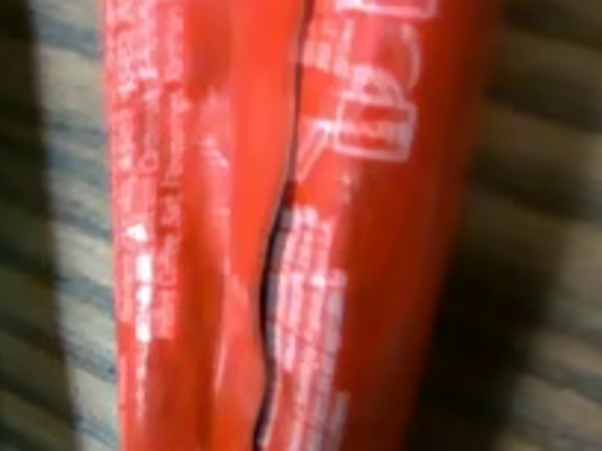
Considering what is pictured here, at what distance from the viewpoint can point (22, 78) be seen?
9.0 cm

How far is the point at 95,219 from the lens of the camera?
9.2 centimetres

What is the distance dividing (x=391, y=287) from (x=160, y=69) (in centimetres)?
2.2

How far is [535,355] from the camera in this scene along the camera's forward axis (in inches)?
2.96

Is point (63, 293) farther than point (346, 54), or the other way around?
point (63, 293)

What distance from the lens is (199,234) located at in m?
0.07

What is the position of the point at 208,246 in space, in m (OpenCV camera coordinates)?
(-0.007, 0.002, 0.070)

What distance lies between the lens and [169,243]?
7.1 cm

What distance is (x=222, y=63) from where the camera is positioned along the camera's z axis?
67mm

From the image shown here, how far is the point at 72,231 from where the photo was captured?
94mm

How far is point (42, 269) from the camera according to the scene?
98mm

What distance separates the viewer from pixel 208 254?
0.232 ft

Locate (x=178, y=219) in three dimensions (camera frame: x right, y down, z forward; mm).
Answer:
(-9, 0, 71)

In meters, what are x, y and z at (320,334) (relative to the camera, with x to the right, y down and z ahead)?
(0.001, 0.007, 0.065)

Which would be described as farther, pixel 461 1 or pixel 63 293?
pixel 63 293

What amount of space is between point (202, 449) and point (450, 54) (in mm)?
35

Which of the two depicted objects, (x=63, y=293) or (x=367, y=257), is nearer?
(x=367, y=257)

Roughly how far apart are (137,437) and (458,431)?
0.03 m

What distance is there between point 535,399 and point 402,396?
0.042ft

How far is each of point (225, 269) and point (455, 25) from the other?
0.02 meters

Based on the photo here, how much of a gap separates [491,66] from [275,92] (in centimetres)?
1.5
